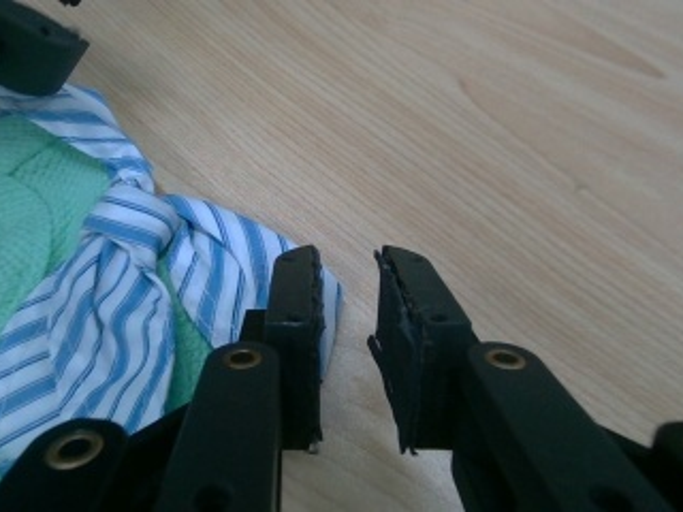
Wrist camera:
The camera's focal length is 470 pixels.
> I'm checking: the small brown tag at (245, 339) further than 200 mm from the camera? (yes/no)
I can't answer that: there isn't a small brown tag in the photo.
> Find the striped cloth. Give the pixel, then the depth in millimeters.
(122, 310), 112 mm
